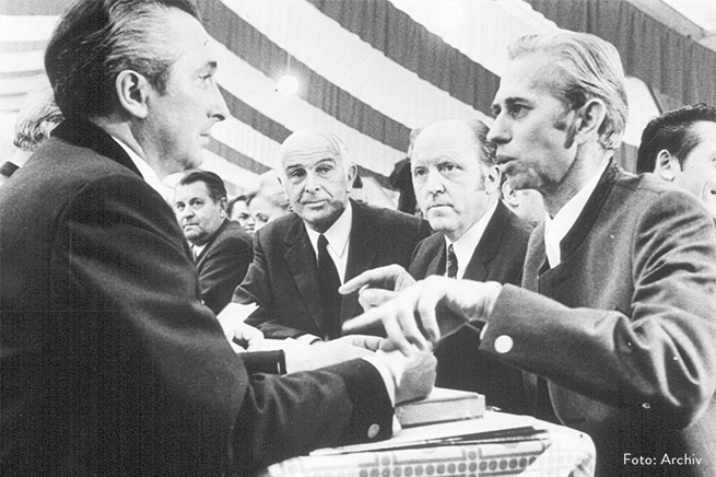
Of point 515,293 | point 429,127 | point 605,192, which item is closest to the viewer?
point 515,293

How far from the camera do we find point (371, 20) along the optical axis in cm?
149

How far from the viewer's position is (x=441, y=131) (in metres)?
1.41

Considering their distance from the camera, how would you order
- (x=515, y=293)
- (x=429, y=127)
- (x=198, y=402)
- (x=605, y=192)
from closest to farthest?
(x=198, y=402)
(x=515, y=293)
(x=605, y=192)
(x=429, y=127)

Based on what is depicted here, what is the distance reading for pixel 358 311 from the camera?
1385 millimetres

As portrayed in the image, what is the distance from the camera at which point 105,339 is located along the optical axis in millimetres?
810

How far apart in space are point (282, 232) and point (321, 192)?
6.1 inches

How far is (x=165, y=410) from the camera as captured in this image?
2.64 ft

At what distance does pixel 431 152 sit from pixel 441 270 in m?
0.26

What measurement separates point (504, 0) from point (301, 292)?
83cm

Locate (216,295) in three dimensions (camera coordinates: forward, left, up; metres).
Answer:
(1.57, 0.35, -0.14)

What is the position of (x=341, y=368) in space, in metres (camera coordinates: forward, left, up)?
(0.95, 0.02, -0.19)

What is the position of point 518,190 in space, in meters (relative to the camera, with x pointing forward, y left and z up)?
(1.29, -0.33, 0.10)

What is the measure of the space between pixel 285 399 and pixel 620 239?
0.64 meters

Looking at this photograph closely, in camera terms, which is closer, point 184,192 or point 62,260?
point 62,260

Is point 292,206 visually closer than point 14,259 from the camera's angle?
No

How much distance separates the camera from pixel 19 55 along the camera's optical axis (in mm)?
1514

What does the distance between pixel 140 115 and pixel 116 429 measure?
1.63 feet

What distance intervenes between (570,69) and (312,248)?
0.68 metres

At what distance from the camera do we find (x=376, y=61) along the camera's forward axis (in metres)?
1.51

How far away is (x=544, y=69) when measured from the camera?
1213 millimetres

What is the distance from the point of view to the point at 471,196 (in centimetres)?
138

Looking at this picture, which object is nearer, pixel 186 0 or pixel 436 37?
pixel 186 0
